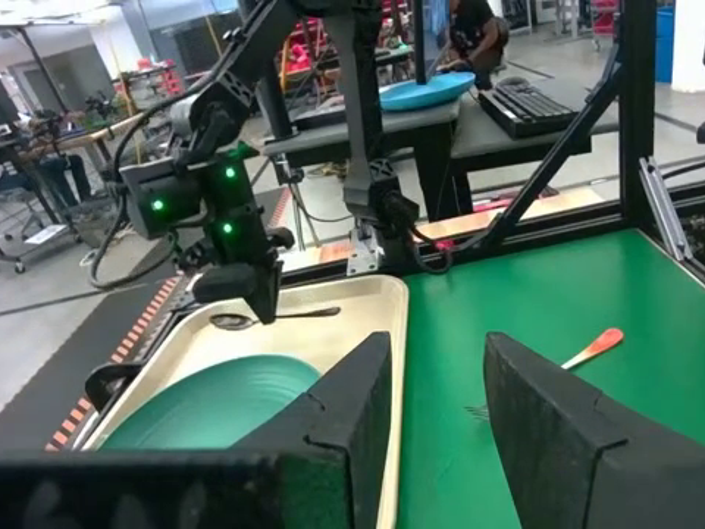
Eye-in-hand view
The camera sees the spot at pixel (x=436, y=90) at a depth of 152 centimeters.
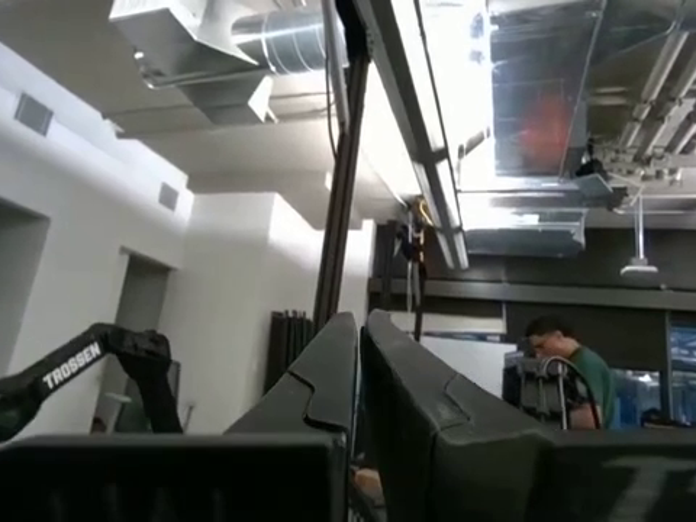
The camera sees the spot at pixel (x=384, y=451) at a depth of 8 centimeters.
